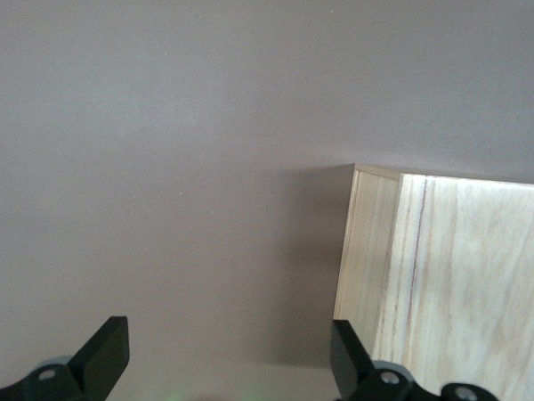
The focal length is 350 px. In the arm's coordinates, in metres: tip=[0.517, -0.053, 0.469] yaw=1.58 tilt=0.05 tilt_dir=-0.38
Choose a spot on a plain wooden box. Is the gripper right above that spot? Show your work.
Plain wooden box: pixel (436, 293)
Going straight down, the gripper lands at: (251, 206)
Error right in the picture ~ 0.238 m
Error up in the picture ~ -0.089 m
Picture right, in the arm's axes = (cos(yaw), sin(yaw)) = (cos(1.58), sin(1.58)) = (-0.009, 1.000)
Picture up, in the arm's axes = (-sin(yaw), cos(yaw)) = (-1.000, -0.009)
Move = error right * picture right + error up * picture up = 0.238 * (-0.009, 1.000) + (-0.089) * (-1.000, -0.009) = (0.087, 0.239) m
Goal = tip + move = (0.517, -0.053) + (0.087, 0.239) = (0.604, 0.186) m
Length of the move = sqrt(0.087**2 + 0.239**2) = 0.254 m
Lined up (within 0.02 m)? 0.254 >= 0.02, so no
